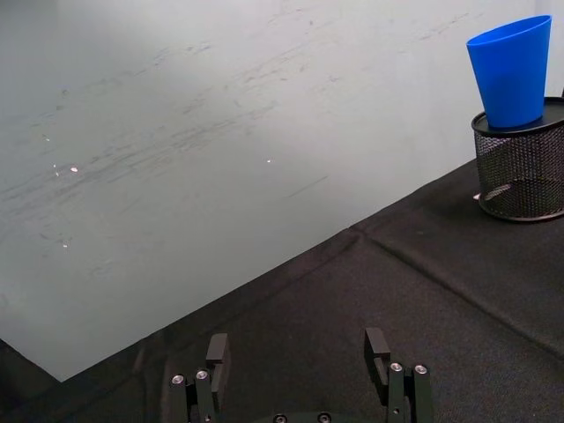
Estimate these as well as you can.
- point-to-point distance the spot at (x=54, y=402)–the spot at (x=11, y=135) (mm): 416
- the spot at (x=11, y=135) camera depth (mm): 549
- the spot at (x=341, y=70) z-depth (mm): 706
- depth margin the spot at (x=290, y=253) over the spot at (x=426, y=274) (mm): 465
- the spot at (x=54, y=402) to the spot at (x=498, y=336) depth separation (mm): 117
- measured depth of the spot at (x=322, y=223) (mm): 800
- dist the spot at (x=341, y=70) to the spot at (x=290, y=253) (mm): 409
